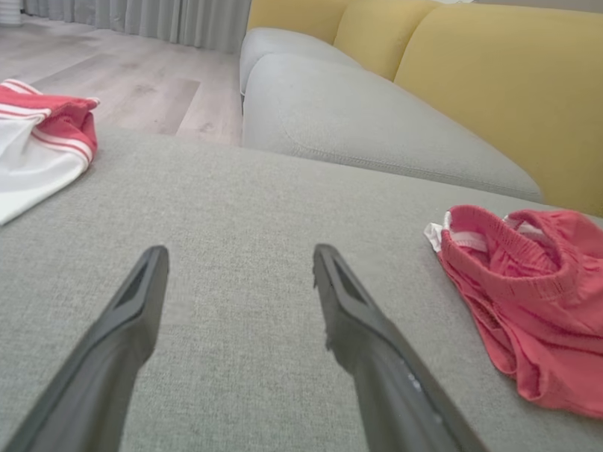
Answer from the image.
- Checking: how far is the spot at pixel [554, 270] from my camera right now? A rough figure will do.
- Roughly 258 mm from the viewpoint.
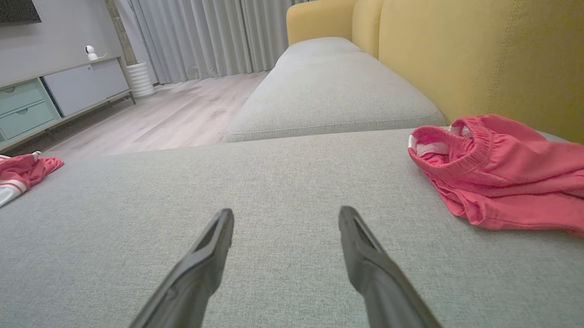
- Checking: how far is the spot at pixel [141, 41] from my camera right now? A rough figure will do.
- Roughly 3633 mm from the viewpoint.
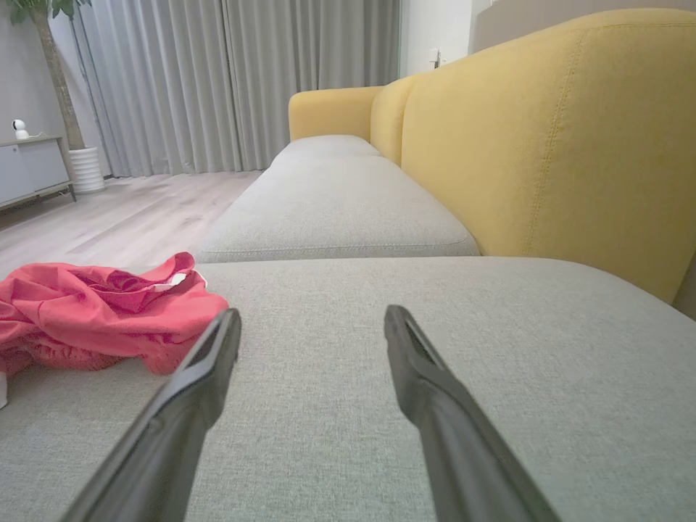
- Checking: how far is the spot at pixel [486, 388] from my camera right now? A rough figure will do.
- Roughly 254 mm from the viewpoint.
